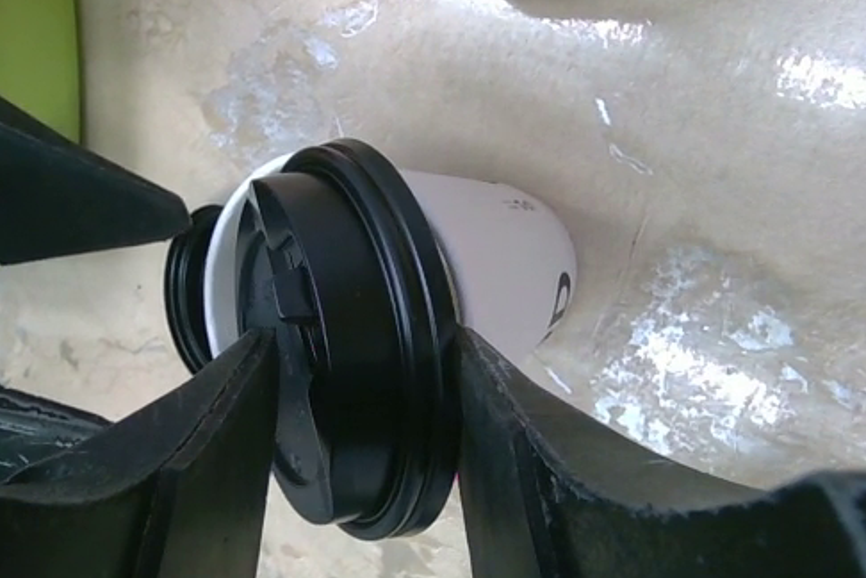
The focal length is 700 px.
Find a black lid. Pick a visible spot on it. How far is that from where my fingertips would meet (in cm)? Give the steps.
Where the fingertips would meet: at (360, 341), depth ≈ 14.9 cm
Black lid: at (343, 273), depth ≈ 14.2 cm
Ahead = object depth − fingertip depth = 14.2 − 14.9 = -0.7 cm
Right of the fingertips ≈ -0.3 cm
Down from the fingertips ≈ -1.5 cm
Straight-line distance = √(ahead² + right² + down²) = √((-0.7)² + (-0.3)² + (-1.5)²) = 1.7 cm
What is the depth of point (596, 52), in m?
0.240
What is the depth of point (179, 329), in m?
0.367
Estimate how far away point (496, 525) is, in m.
0.095
